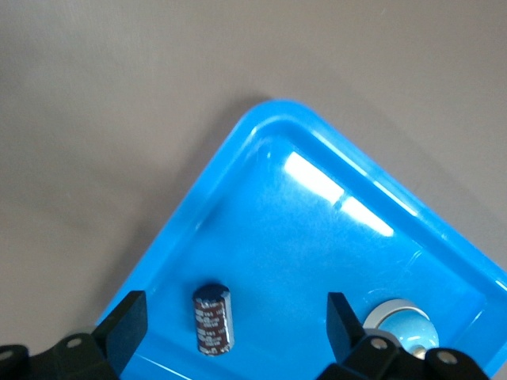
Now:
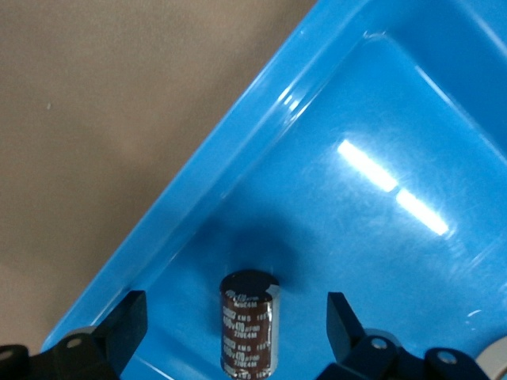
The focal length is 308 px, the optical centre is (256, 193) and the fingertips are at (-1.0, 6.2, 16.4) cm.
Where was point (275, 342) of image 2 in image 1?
[230, 327]
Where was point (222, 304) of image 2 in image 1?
[194, 307]
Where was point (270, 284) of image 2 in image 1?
[223, 291]
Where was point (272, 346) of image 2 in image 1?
[228, 330]
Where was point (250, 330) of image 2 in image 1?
[213, 321]
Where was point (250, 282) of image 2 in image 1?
[210, 291]
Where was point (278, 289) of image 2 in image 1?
[228, 293]
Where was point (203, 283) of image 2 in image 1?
[182, 297]
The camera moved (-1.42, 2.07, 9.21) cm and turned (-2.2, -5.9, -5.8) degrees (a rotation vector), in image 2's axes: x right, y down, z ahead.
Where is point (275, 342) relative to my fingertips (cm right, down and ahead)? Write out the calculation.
In image 1: (230, 327)
Lens distortion: small
With the camera's turn undone = (230, 327) rotated by (2.2, 5.9, 5.8) degrees = (249, 311)
Disparity in y = 311 - 342 = -31 px
Pixels from centre = 311 - 193 = 118 px
Depth = (focal length * move down - pixels from centre * move ahead) / disparity = (308 * 2.07 - 118 * 9.21) / (-31) = (637.56 - 1086.78) / (-31) = -449.22 / (-31) = 14.5 cm
Right of the camera = (x - centre x) * depth / focal length = (275 - 256) * 14.5 / 308 = 0.9 cm
Down from the camera = (y - centre y) * depth / focal length = (342 - 193) * 14.5 / 308 = 7.0 cm
From the fingertips = (right, down, depth) - fingertips = (0.9, 7.0, 14.5) - (-1.0, 6.2, 16.4) = (1.9, 0.8, -1.9) cm
Between the fingers? yes
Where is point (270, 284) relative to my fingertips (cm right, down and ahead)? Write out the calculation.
In image 1: (223, 291)
Lens distortion: small
With the camera's turn undone = (223, 291) rotated by (2.2, 5.9, 5.8) degrees = (246, 275)
Disparity in x = 246 - 270 = -24 px
Pixels from centre = 246 - 256 = -10 px
Depth = (focal length * move right - pixels from centre * move ahead) / disparity = (308 * (-1.42) - (-10) * 9.21) / (-24) = (-437.36 - (-92.1)) / (-24) = -345.26 / (-24) = 14.4 cm
Right of the camera = (x - centre x) * depth / focal length = (270 - 256) * 14.4 / 308 = 0.7 cm
Down from the camera = (y - centre y) * depth / focal length = (284 - 193) * 14.4 / 308 = 4.3 cm
From the fingertips = (right, down, depth) - fingertips = (0.7, 4.3, 14.4) - (-1.0, 6.2, 16.4) = (1.7, -1.9, -2.0) cm
Between the fingers? no
